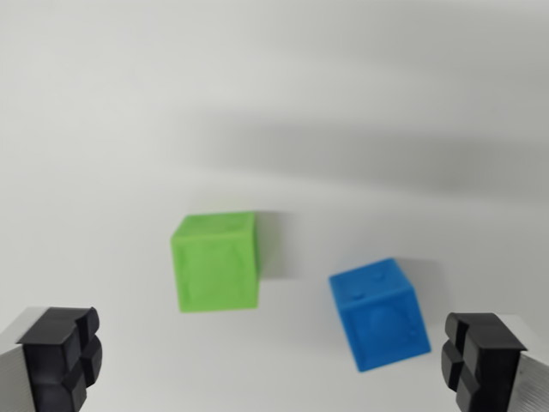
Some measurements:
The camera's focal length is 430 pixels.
1. Is it point (267, 351) or the green cube near (216, 260) that's farther from the camera?
point (267, 351)
2. Is it the blue cube near (379, 313) or point (424, 380) that's farther from the camera?
point (424, 380)
3. Is it point (97, 181) or point (495, 364) that's farther from the camera?
point (97, 181)
4. Estimate the camera's range to point (339, 112).
12.4 inches
